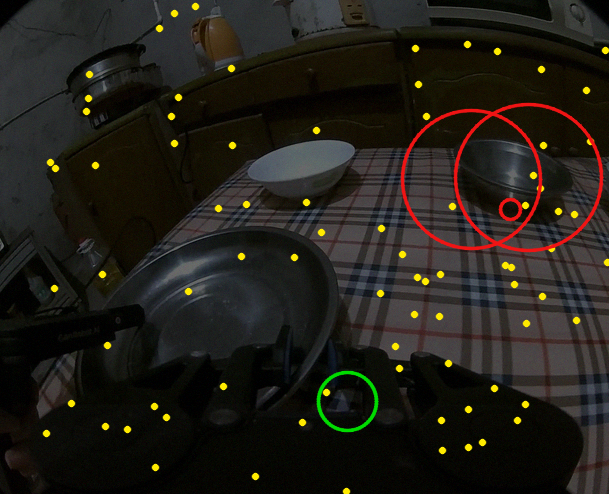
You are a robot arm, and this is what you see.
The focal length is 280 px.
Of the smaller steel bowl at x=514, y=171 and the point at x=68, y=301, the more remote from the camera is the point at x=68, y=301.
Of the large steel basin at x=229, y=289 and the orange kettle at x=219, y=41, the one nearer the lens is the large steel basin.
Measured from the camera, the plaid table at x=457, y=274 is 0.226 m away.
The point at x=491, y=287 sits 0.205 m from the camera.
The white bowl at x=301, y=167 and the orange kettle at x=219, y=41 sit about 0.680 m from each other.
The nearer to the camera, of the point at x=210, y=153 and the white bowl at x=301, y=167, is the white bowl at x=301, y=167.
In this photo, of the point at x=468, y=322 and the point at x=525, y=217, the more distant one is the point at x=525, y=217.
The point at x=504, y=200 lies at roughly 0.265 m from the camera.
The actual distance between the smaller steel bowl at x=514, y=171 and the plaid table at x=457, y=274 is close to 0.228 m.
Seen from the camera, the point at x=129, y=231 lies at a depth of 0.959 m.
